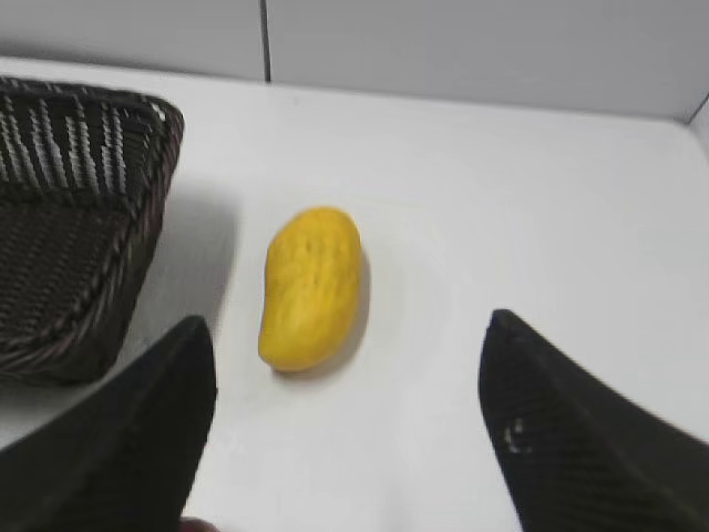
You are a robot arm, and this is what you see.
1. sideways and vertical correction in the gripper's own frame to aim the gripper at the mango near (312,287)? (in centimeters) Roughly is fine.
Move 2 cm left and 8 cm down.
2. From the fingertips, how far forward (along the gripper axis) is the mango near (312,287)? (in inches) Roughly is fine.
I'd say 7 in.
